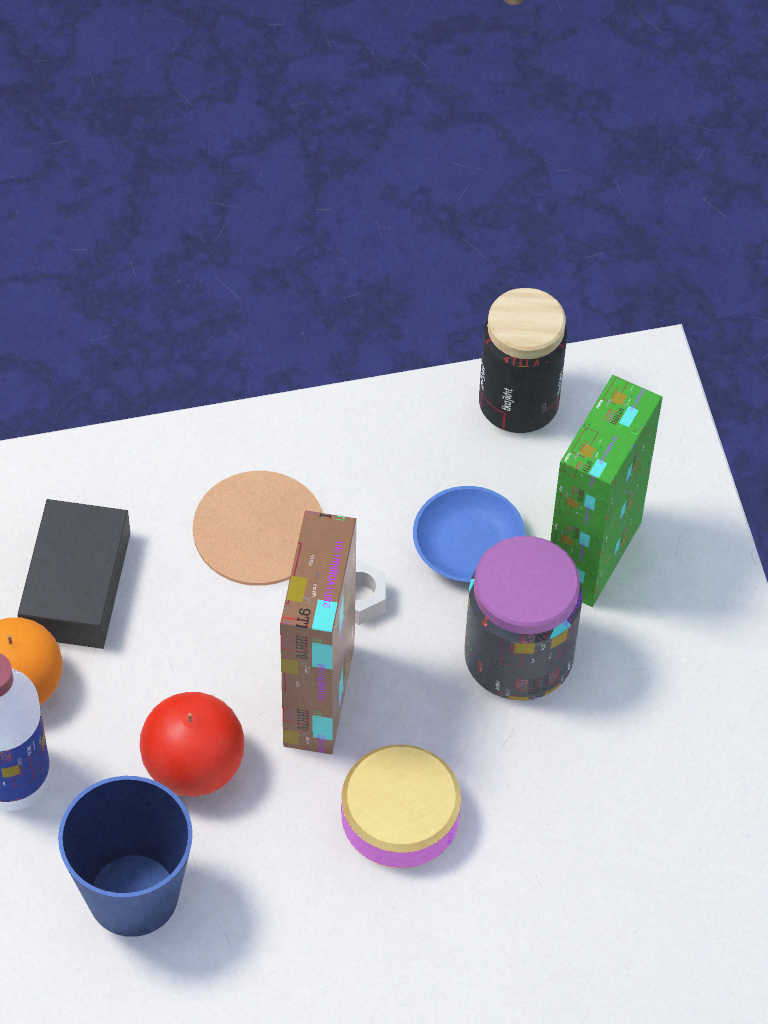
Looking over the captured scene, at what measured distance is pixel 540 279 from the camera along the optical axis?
3425mm

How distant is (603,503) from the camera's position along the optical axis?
6.909 feet

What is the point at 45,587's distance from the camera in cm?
219.0

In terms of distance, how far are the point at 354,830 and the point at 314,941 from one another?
8.2 centimetres

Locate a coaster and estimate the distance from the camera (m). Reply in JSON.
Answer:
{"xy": [252, 526], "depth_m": 2.257}

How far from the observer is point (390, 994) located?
2061 millimetres

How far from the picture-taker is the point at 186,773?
209.1cm

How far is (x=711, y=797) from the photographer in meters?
2.146

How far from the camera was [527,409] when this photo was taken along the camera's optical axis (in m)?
2.276

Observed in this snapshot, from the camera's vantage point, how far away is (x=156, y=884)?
2098 mm

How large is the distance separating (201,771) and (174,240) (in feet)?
4.750

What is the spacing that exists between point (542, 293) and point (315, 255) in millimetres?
1222

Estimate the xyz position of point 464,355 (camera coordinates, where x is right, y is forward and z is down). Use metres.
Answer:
(0.091, 3.366, -0.177)

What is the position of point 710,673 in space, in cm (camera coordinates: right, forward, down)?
(24.2, 220.0, 12.0)

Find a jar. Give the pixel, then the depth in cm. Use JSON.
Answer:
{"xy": [522, 360], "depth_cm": 222.6}

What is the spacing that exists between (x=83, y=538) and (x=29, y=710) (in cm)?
20.6

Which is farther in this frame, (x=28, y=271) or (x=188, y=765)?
(x=28, y=271)

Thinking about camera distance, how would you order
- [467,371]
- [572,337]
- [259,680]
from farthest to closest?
[572,337] → [467,371] → [259,680]

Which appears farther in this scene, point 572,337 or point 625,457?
point 572,337
